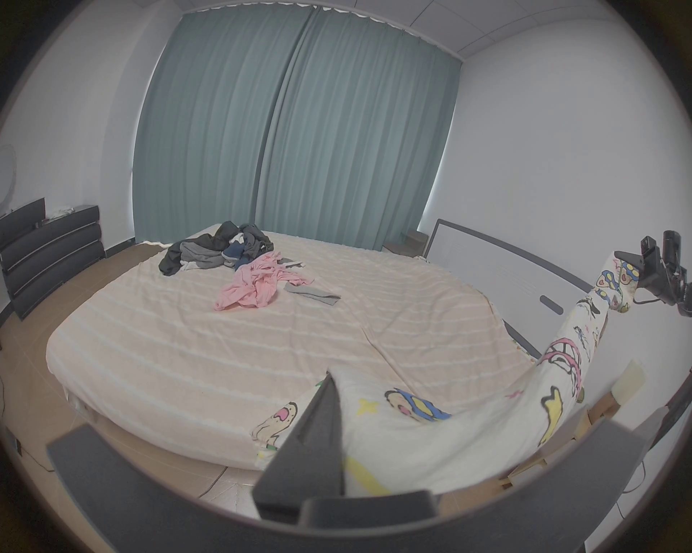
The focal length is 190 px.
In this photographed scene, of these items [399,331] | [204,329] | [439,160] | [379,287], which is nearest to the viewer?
[204,329]

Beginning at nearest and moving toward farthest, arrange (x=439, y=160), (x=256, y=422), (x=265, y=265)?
(x=256, y=422)
(x=265, y=265)
(x=439, y=160)

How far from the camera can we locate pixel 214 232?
1.14 metres

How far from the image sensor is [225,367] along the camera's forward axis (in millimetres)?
366

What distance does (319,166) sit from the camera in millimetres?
1538

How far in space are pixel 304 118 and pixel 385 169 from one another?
88.4 cm

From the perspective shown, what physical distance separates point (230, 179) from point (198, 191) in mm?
390

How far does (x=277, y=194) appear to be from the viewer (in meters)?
1.58

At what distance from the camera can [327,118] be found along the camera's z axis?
53.30 inches

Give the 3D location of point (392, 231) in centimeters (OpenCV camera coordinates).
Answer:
(52.3, -49.8, 201.7)

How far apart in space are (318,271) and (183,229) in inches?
69.59

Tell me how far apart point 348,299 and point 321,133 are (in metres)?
1.52

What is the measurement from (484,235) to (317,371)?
1.37 meters

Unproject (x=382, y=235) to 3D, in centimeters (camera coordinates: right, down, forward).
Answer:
(40.6, -44.4, 198.9)

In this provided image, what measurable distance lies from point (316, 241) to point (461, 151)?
1.61m

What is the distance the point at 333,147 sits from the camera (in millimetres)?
1480

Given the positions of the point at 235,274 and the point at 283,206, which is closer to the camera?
the point at 235,274

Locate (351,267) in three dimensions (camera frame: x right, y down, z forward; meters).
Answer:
(0.041, -0.056, 1.166)

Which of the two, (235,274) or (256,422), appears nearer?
(256,422)

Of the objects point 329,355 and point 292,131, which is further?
point 292,131

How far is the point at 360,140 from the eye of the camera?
1.49 metres

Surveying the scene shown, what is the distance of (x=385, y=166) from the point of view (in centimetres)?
162.7

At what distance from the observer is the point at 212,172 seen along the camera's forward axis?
139.9 centimetres
